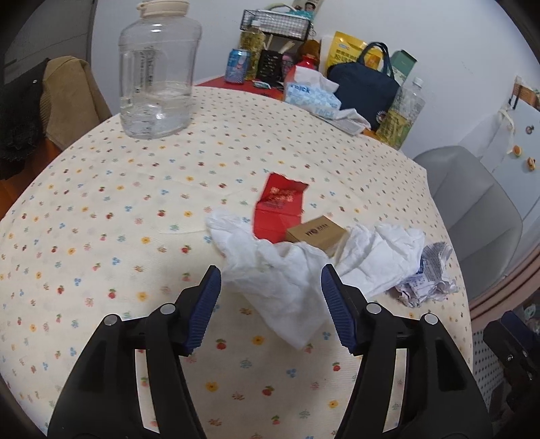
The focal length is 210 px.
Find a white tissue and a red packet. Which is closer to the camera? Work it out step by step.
White tissue: pixel (279, 283), depth ≈ 12.9 cm
Red packet: pixel (279, 206), depth ≈ 19.6 cm
Compare the depths: 12.9 < 19.6
Closer: white tissue
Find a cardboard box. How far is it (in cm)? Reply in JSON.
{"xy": [317, 234], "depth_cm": 15.7}
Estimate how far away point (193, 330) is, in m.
0.07
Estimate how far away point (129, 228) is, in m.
0.15
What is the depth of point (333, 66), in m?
0.50
